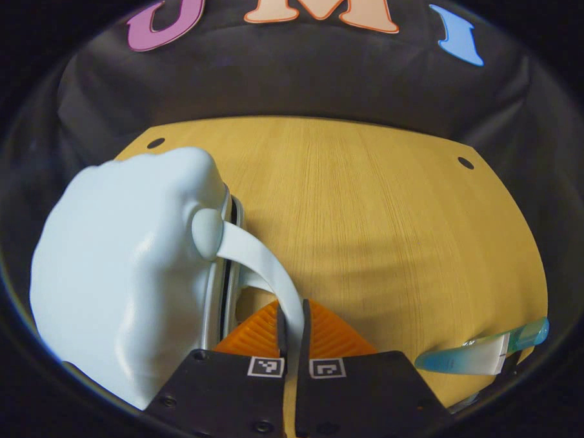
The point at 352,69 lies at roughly 14 in from the camera.
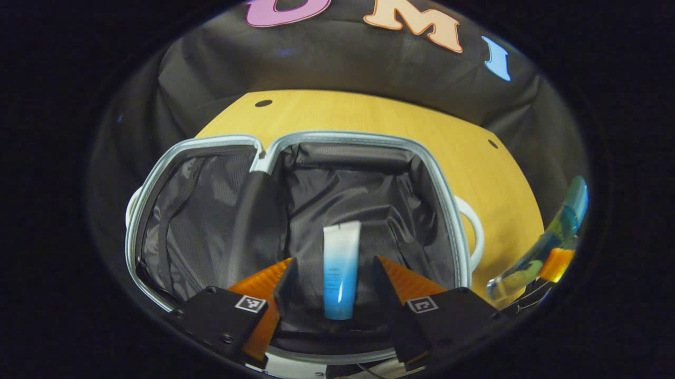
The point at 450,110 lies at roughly 18 in from the camera.
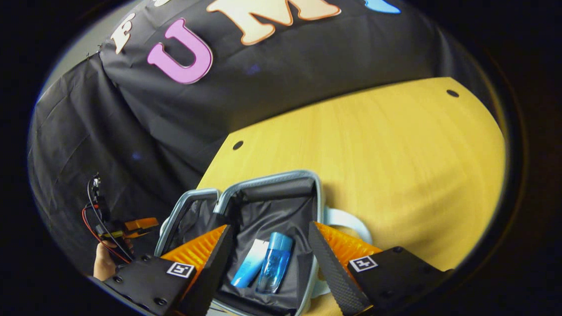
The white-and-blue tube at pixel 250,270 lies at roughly 9 in from the camera.
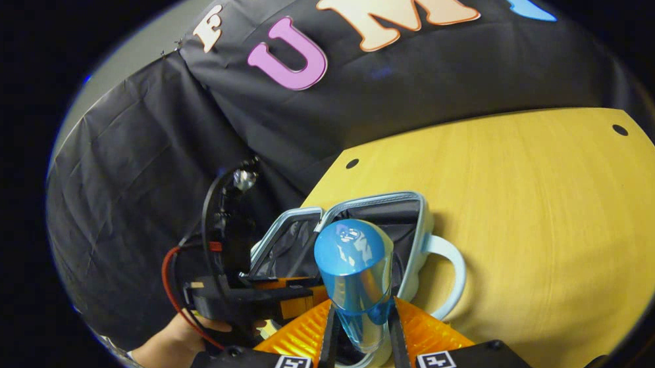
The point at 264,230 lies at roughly 45 in from the camera.
